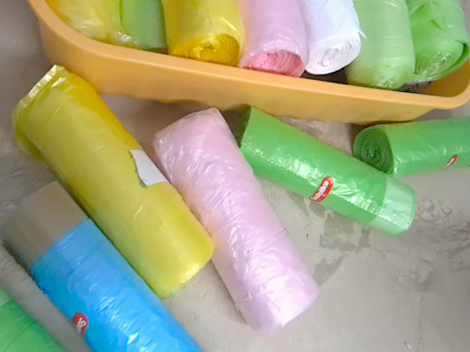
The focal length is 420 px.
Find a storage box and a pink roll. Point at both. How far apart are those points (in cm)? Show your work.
Storage box: at (208, 83), depth ≈ 25.8 cm
Pink roll: at (234, 220), depth ≈ 25.7 cm
Gap across the image ≈ 8.0 cm
Depth gap = 25.8 - 25.7 = 0.1 cm
Distance = sqrt(gap across the image^2 + depth gap^2) = sqrt(8.0^2 + 0.1^2) = 8.0 cm
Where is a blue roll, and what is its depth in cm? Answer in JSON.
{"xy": [124, 332], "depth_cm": 21.6}
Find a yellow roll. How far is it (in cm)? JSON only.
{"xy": [110, 189], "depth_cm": 23.7}
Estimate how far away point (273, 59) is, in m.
0.26
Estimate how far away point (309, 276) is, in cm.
26.3
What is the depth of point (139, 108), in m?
0.31
